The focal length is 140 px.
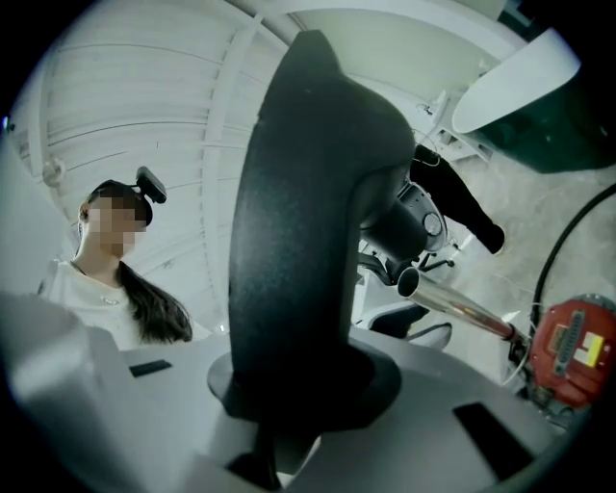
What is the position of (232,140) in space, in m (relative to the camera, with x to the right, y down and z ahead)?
(-1.009, -1.438, 1.527)

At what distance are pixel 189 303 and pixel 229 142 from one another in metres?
3.010

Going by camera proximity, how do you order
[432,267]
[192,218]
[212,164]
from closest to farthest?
[432,267] → [212,164] → [192,218]

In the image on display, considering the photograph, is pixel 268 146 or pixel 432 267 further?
pixel 432 267

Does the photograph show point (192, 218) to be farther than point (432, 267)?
Yes

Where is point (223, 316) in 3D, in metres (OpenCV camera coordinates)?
(-2.453, 1.953, 3.629)

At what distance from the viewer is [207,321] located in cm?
319.7

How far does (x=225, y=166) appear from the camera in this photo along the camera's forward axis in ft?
5.571

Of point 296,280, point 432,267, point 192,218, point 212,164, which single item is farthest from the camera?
point 192,218

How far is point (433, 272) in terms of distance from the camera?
1.242 meters

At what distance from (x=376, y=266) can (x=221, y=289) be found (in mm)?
3205

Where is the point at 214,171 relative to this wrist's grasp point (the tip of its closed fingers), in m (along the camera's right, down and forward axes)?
(-1.116, -0.967, 1.322)

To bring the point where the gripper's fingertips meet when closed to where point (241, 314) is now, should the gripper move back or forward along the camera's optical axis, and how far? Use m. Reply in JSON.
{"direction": "back", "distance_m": 0.047}

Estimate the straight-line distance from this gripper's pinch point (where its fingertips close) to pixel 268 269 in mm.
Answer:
67

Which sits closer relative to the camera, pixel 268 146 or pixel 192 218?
pixel 268 146

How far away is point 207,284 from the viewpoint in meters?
2.674

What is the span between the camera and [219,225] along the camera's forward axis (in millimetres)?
2238

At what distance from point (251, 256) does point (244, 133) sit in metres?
2.393

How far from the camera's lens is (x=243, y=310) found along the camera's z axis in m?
0.059

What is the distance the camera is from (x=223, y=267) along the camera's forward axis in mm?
2896

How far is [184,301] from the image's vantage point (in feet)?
7.287

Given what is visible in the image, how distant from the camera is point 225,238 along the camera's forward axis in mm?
2529

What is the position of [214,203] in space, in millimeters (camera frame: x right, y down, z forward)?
(-1259, -601, 1691)

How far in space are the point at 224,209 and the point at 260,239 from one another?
2.569m

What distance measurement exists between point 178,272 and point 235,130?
2267 millimetres

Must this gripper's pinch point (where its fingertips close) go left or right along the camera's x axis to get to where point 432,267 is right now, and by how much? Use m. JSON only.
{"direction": "right", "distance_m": 1.211}

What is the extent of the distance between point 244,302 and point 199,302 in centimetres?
374.3
